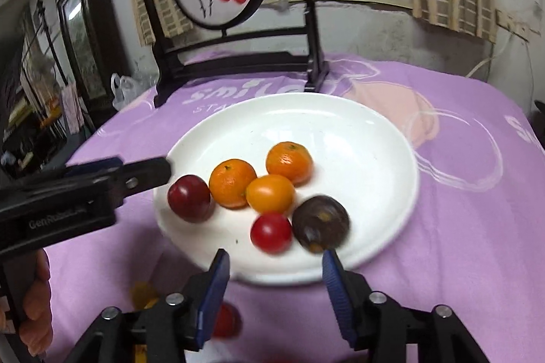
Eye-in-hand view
Which is closest to the camera between the small orange fruit @ (230, 178) and the plate @ (365, 164)?
=> small orange fruit
How broad is the red fruit @ (270, 230) (centimeters)? No need to be exact.
=> 3
Find the distance between the red fruit @ (270, 230) and the camera. [centimeters] No need to be exact.
=> 16
